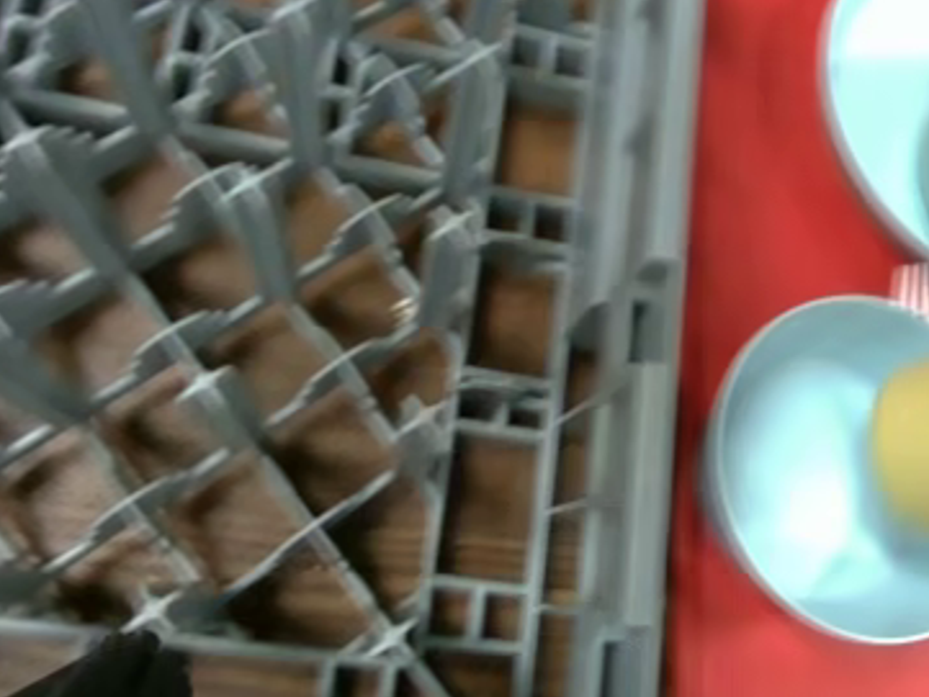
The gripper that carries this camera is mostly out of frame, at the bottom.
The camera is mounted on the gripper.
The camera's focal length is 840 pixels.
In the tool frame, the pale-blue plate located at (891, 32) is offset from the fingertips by 14.3 cm right, 4.8 cm up and 35.2 cm forward.
